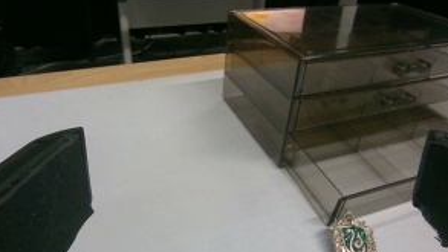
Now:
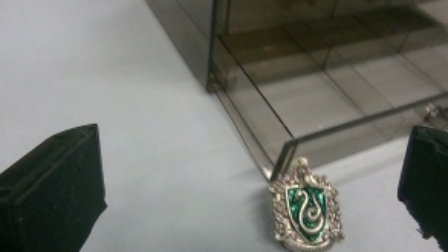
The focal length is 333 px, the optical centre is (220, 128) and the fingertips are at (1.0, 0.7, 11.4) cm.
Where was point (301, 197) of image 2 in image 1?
[350, 233]
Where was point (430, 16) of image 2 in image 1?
[436, 111]
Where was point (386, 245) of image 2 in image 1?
out of view
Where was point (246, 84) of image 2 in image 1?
[307, 161]
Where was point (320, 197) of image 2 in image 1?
[362, 234]
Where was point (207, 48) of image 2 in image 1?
[282, 139]
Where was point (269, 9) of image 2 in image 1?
[321, 114]
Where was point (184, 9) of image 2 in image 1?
[259, 109]
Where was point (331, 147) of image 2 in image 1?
[366, 204]
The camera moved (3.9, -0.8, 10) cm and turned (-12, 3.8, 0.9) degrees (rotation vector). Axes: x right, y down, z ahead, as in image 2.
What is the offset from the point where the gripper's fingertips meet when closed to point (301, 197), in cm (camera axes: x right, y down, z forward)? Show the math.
Match in image 1: (350, 233)
Lens distortion: small
Without the rotation = (350, 233) rotated by (12, -3.8, -0.9) degrees = (321, 157)
Parallax in y = 157 - 197 = -40 px
Pixels from centre = 157 - 128 = 29 px
Depth = (focal length × move down - pixels from centre × move ahead) / parallax = (333 × (-0.8) - 29 × 10) / (-40) = (-266.4 - 290) / (-40) = -556.4 / (-40) = 13.9 cm
Right of the camera = (x - centre x) × depth / focal length = (301 - 220) × 13.9 / 333 = 3.4 cm
Down from the camera = (y - centre y) × depth / focal length = (197 - 128) × 13.9 / 333 = 2.9 cm
From the fingertips = (right, down, depth) - fingertips = (3.4, 2.9, 13.9) - (1.0, 0.7, 11.4) = (2.4, 2.2, 2.5) cm
Between the fingers? no
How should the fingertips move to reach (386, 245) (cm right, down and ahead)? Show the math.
Match in image 1: out of view, so can't triangulate
Depth ≈ 14.2 cm
Right of the camera = (x - centre x) × depth / focal length = (386 - 220) × 14.2 / 333 = 7.1 cm
Down from the camera = (y - centre y) × depth / focal length = (245 - 128) × 14.2 / 333 = 5.0 cm
From the fingertips = (right, down, depth) - fingertips = (7.1, 5.0, 14.2) - (1.0, 0.7, 11.4) = (6.1, 4.3, 2.8) cm
Between the fingers? no
